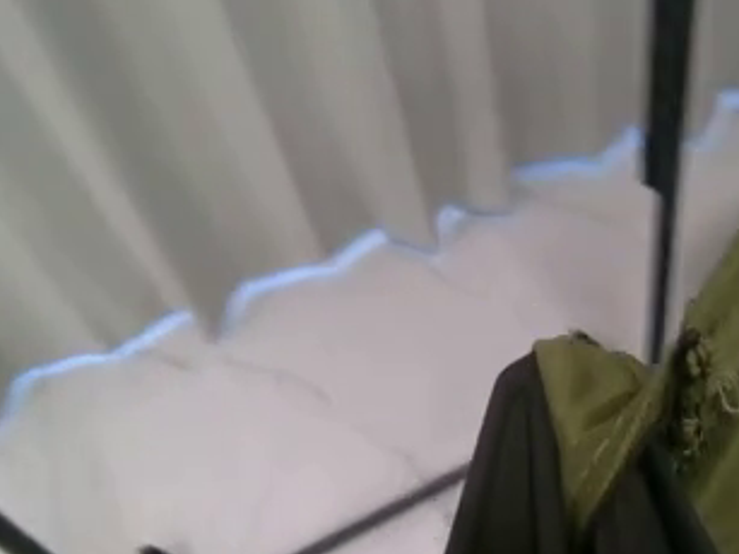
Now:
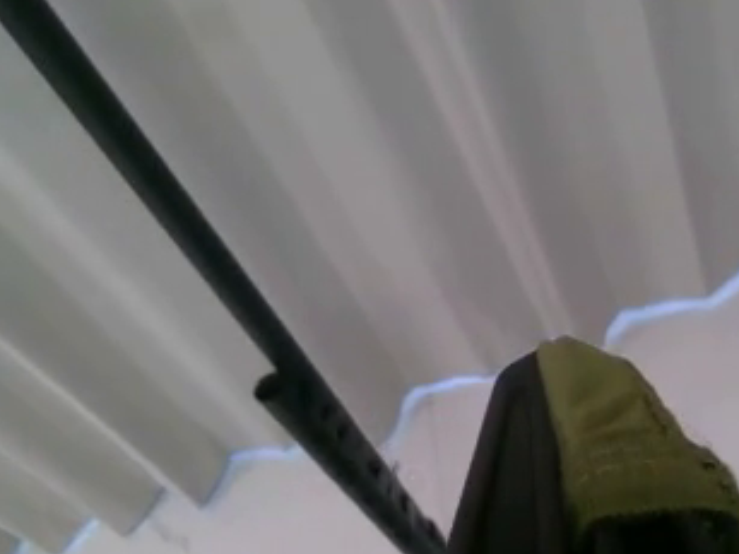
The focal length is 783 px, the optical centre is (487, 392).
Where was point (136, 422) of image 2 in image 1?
out of view
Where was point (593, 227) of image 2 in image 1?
[198, 194]
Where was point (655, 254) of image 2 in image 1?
[270, 223]
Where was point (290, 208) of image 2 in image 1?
out of view
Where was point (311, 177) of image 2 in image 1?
out of view
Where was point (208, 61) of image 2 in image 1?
out of view
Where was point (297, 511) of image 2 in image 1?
out of view
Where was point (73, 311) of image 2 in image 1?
out of view
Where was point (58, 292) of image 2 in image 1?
out of view
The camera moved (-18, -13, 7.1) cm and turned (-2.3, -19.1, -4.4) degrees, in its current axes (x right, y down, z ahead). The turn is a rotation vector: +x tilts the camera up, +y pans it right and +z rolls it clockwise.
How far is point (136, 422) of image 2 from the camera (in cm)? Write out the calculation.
In image 1: out of view, so can't triangulate
Estimated depth ~ 138.5 cm
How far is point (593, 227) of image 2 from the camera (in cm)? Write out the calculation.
In image 1: (198, 194)
Lens distortion: small
With the camera's turn undone = (198, 194) rotated by (2.3, 19.1, 4.4) degrees = (485, 162)
Disparity in x = 485 - 593 = -108 px
Pixels from centre = 485 - 487 = -2 px
Depth = (focal length * move right - pixels from centre * move ahead) / disparity = (783 * (-18) - (-2) * 7.1) / (-108) = (-14094 - (-14.2)) / (-108) = -14079.8 / (-108) = 130.4 cm
